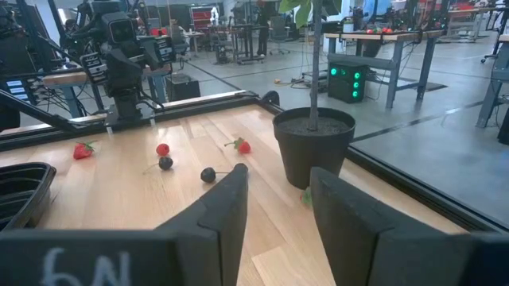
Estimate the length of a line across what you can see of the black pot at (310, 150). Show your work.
Physical size ≈ 10.7 cm
Opposite edges: (281, 153), (353, 133)
Apparent size = sqrt((353 - 281)^2 + (153 - 133)^2) = 75 px
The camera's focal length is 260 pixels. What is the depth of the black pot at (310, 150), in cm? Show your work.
Distance from the camera = focal length * physical size / apparent size = 260 * 10.7 / 75 = 37.1 cm
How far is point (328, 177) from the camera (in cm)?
9.4
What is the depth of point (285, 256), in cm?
28.8
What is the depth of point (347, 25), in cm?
307.8
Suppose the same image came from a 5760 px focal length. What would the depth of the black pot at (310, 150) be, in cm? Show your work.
Distance from the camera = focal length * physical size / apparent size = 5760 * 10.7 / 75 = 821.8 cm
